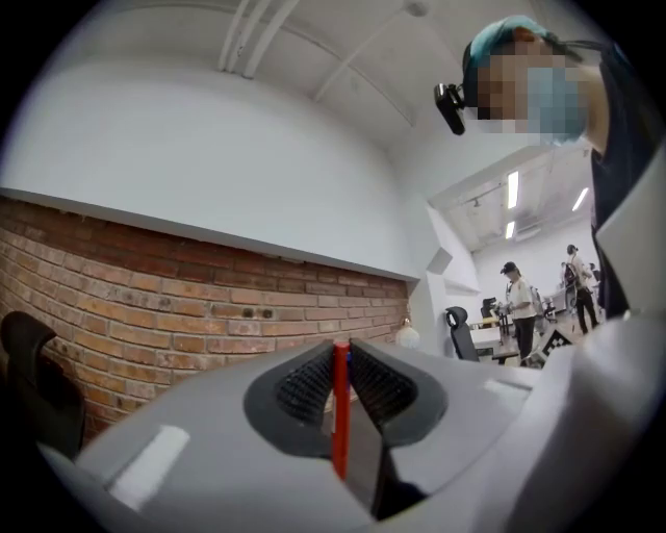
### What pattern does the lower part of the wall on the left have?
It has rows of reddish-brown bricks with visible joints between them.

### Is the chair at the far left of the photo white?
No, that chair is black.

### Which one is closer up, the red marker seen at <341, 401> or the surface at <313, 194>?
Of the red marker seen at <341, 401> and the surface at <313, 194>, the lower depth value goes to the red marker seen at <341, 401>.

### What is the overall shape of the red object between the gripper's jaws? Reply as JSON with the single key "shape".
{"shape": "long and thin, like a stick"}

